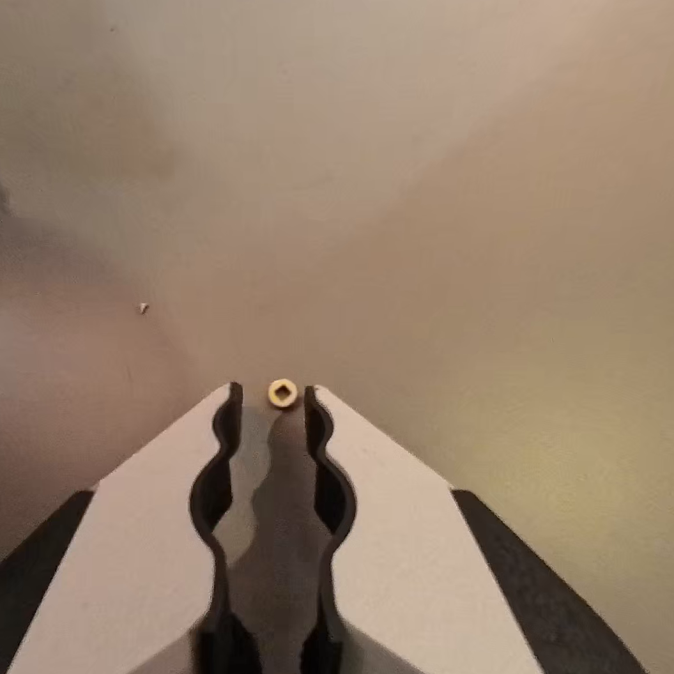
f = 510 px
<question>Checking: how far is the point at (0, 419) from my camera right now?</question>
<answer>154 mm from the camera.</answer>
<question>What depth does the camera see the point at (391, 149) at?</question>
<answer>The point at (391, 149) sits about 192 mm away.</answer>
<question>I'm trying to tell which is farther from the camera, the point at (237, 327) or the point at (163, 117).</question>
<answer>The point at (163, 117) is farther.</answer>
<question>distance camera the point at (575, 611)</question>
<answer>It's 70 mm away.</answer>
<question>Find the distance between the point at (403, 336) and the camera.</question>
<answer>The camera is 168 mm from the point at (403, 336).</answer>
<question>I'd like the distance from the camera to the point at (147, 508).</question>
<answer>Around 83 mm.</answer>
